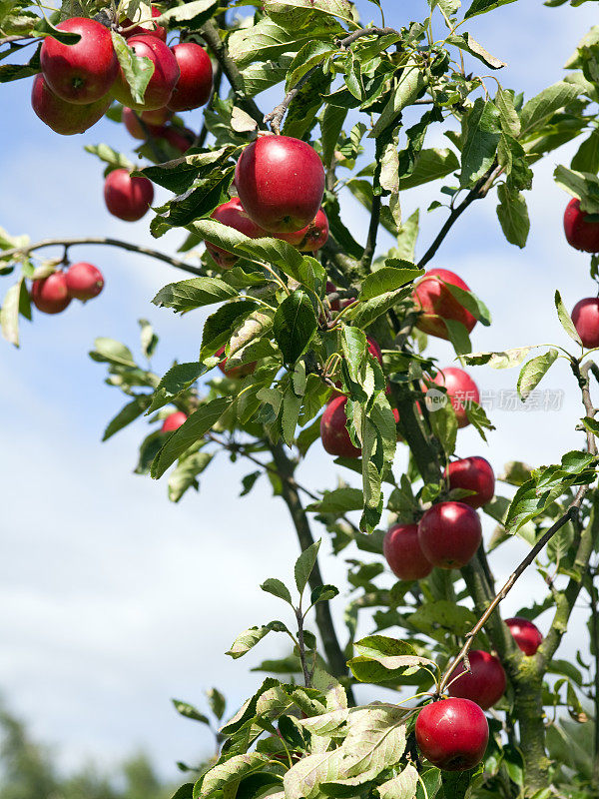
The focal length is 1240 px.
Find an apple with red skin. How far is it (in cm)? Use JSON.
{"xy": [280, 183], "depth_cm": 91.5}
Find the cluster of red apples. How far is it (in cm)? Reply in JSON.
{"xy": [66, 287], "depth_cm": 162.3}
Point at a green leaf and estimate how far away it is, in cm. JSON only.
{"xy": [189, 433], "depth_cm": 96.4}
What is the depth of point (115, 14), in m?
0.93
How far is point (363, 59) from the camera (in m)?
0.94
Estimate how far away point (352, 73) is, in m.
0.91
